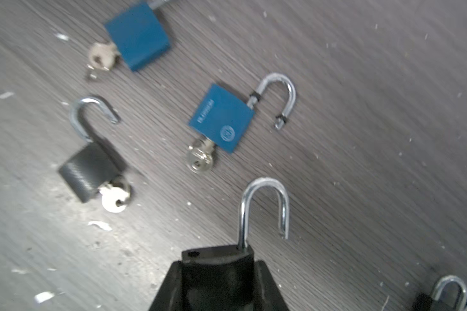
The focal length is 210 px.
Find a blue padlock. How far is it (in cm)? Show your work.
Location: (138, 35)
Opposite edges: (120, 13), (169, 41)
Apparent size = sqrt((169 - 120)**2 + (41 - 13)**2) = 56 px
True size ~ 4.0 cm
Distance from the camera = focal length * true size / apparent size = 210 * 4.0 / 56 = 15.0 cm
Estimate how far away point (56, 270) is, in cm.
15.6
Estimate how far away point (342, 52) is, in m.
0.176
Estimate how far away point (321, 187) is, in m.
0.170
